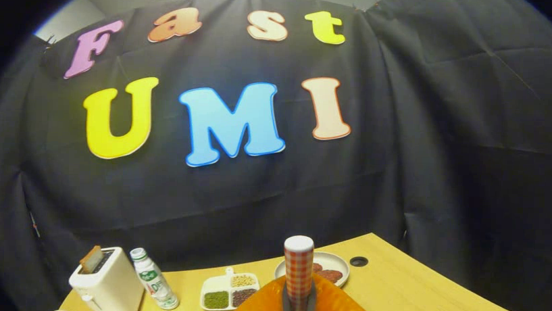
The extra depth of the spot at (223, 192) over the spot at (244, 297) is 31.9 cm.
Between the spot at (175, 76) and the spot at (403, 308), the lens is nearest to the spot at (403, 308).
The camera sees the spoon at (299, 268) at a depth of 9.4 cm.
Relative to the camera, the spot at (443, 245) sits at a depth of 62.2 cm.
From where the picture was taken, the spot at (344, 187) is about 86.3 cm away.
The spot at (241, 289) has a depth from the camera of 44.4 cm.
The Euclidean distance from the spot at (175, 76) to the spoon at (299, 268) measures 82.3 cm.
